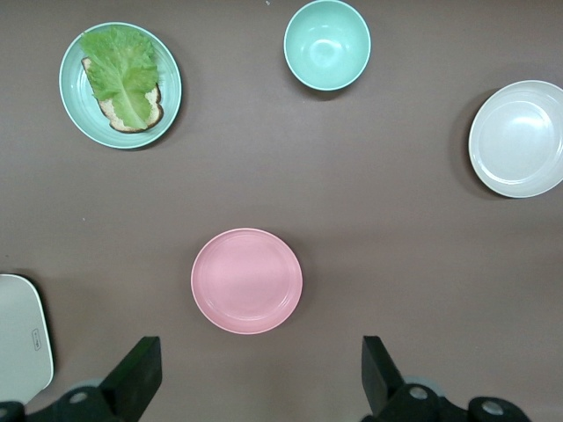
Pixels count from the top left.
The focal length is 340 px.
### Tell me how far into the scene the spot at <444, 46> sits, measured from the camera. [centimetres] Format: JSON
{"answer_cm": 56.9}

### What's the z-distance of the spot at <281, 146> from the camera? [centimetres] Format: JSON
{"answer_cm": 59.3}

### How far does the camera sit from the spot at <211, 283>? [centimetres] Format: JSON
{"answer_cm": 62.1}

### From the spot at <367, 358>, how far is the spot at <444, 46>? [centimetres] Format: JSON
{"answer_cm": 59.9}

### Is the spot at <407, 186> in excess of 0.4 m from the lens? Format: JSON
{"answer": true}

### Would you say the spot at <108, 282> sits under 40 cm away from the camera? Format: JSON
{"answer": false}

